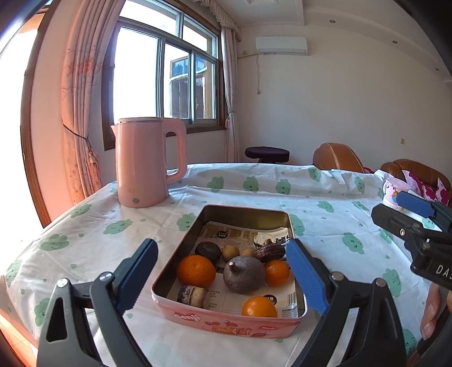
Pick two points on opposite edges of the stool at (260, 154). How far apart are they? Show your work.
True size ≈ 56.6 cm
Edges: (244, 153), (289, 156)
Apparent size = sqrt((289 - 244)^2 + (156 - 153)^2) = 45 px
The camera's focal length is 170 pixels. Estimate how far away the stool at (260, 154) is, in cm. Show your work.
Distance = focal length * true size / apparent size = 170 * 56.6 / 45 = 213.8 cm
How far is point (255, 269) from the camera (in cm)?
17.1
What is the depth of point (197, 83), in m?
1.808
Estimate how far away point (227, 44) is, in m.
1.712
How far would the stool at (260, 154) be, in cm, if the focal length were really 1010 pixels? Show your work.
Distance = focal length * true size / apparent size = 1010 * 56.6 / 45 = 1270.4 cm
